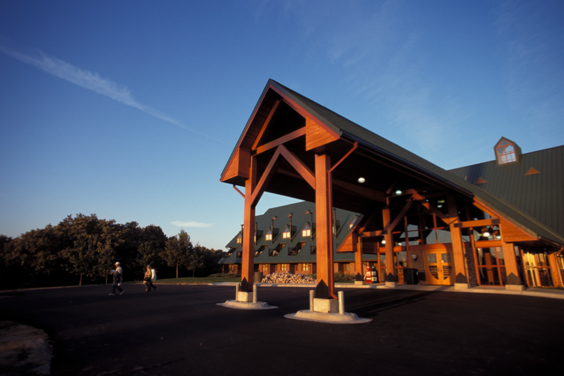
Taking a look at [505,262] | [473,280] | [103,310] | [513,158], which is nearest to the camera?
[103,310]

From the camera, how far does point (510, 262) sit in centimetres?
1609

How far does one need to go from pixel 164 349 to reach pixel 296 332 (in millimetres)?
2741

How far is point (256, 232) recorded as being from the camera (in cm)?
4534

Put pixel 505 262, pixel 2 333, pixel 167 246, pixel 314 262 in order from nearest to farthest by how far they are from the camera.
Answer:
1. pixel 2 333
2. pixel 505 262
3. pixel 314 262
4. pixel 167 246

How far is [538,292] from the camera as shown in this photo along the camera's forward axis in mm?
14852

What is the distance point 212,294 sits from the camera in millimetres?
15906

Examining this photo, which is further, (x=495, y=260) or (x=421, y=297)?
(x=495, y=260)

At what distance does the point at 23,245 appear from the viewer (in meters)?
36.1

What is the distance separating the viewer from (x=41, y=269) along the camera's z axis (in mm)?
36906

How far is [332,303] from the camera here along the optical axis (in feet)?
28.0

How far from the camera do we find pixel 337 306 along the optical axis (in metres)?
8.63

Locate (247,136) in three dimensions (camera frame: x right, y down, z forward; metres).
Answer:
(-1.48, -2.23, 12.78)

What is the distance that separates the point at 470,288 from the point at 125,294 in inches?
774

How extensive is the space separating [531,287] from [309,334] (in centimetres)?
2038

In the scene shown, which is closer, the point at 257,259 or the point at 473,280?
the point at 473,280

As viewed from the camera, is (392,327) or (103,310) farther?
(103,310)

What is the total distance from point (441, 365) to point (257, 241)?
138 ft

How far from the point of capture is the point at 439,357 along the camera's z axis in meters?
4.64

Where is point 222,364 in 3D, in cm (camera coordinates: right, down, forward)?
(-86, 254, 426)

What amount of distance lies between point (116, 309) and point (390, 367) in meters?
9.35

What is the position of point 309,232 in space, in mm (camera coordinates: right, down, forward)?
(3642, 5769, 38844)

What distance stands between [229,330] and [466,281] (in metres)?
15.8
